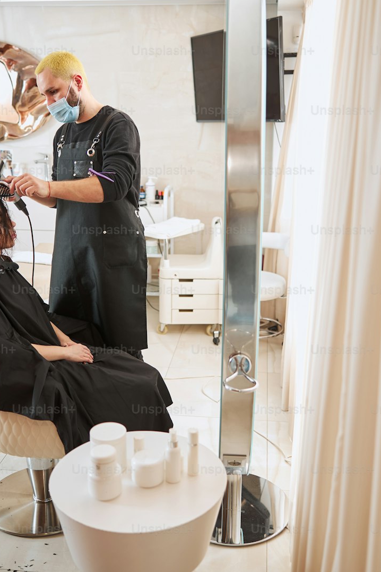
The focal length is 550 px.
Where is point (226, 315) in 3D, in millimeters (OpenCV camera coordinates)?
(108, 87, 1677)

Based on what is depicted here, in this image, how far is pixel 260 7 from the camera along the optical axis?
1.45 metres

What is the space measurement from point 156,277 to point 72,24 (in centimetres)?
210

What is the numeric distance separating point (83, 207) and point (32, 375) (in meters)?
0.69

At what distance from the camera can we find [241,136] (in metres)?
1.51

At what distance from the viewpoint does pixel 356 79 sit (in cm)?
110

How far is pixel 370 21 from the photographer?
1037 mm

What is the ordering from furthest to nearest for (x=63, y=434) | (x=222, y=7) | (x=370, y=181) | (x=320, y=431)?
1. (x=222, y=7)
2. (x=63, y=434)
3. (x=320, y=431)
4. (x=370, y=181)

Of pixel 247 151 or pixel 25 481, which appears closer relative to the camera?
pixel 247 151

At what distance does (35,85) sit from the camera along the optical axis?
431cm

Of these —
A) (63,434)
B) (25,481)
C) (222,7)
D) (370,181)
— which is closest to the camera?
(370,181)

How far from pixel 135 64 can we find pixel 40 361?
3.16m

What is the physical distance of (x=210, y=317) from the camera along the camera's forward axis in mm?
3781

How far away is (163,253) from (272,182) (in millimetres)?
975

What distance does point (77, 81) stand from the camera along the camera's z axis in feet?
6.52

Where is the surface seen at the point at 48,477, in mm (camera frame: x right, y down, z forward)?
(-501, 670, 1996)

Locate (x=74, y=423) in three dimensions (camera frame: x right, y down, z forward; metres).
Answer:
(-0.36, 0.42, 1.73)

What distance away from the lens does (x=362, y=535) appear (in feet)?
3.90

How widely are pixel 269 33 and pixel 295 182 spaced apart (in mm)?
1513

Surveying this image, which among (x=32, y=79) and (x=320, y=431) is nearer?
(x=320, y=431)

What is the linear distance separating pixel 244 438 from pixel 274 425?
85 cm

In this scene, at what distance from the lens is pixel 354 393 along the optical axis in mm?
1125

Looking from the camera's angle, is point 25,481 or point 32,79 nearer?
point 25,481
